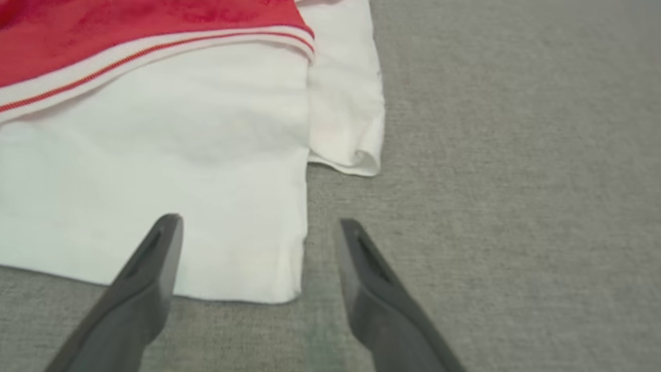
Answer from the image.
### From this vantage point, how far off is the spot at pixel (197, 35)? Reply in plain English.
The estimated depth of the spot at pixel (197, 35) from the camera is 15.9 centimetres.

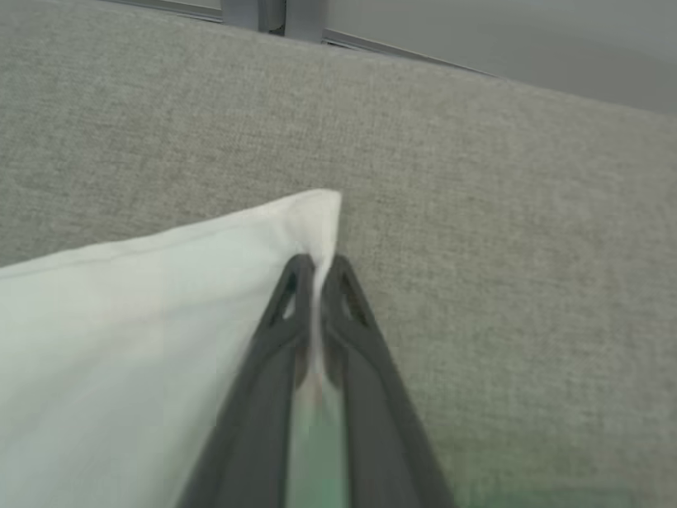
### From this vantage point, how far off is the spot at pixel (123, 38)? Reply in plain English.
The estimated depth of the spot at pixel (123, 38) from the camera is 11.8 centimetres.

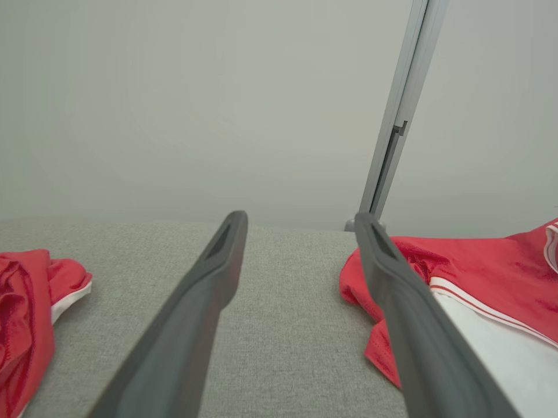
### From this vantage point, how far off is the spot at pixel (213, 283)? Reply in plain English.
The estimated depth of the spot at pixel (213, 283) from the camera is 7.7 centimetres.

